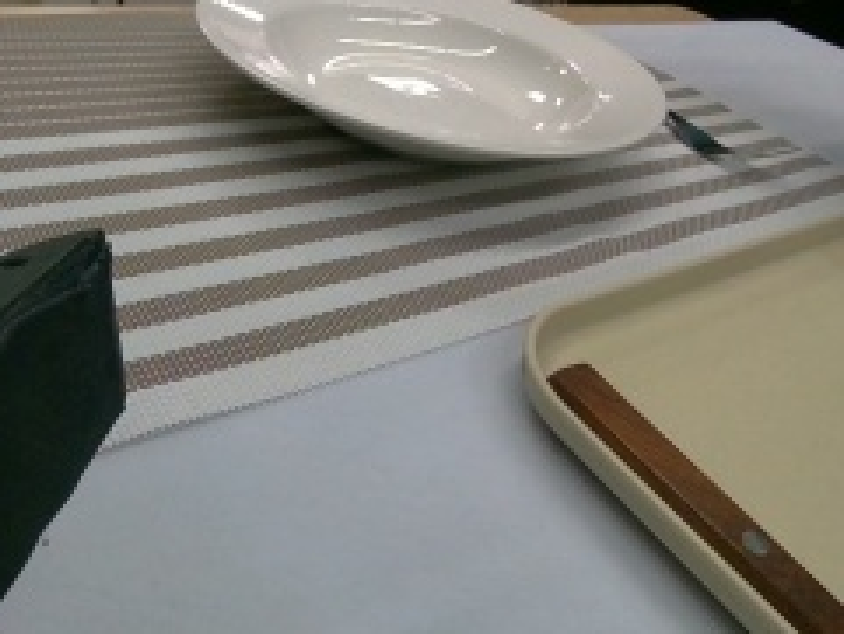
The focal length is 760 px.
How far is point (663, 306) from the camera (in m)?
0.258
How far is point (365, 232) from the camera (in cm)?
26.6
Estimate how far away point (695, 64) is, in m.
0.541
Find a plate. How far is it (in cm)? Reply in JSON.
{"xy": [432, 64], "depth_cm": 39.9}
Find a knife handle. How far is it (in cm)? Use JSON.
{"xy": [702, 509], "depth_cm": 17.2}
